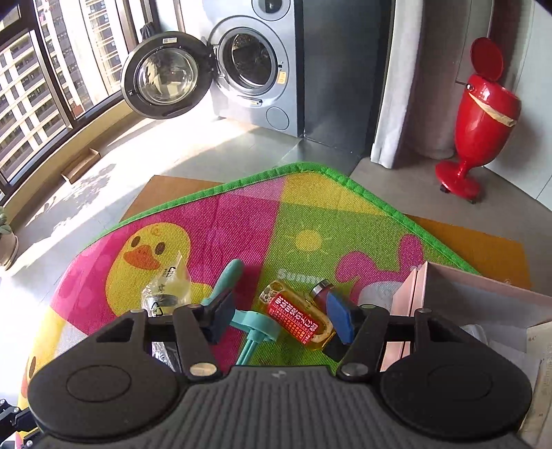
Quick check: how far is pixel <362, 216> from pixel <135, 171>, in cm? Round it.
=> 135
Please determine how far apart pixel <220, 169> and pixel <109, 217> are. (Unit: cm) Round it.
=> 60
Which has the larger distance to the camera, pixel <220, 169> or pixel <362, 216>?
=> pixel <220, 169>
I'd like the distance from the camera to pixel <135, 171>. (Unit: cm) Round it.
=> 123
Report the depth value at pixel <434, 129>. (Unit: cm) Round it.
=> 100
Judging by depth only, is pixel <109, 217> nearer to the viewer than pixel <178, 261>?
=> No
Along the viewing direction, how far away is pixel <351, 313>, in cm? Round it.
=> 10
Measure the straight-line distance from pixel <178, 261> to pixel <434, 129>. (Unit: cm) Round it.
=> 126
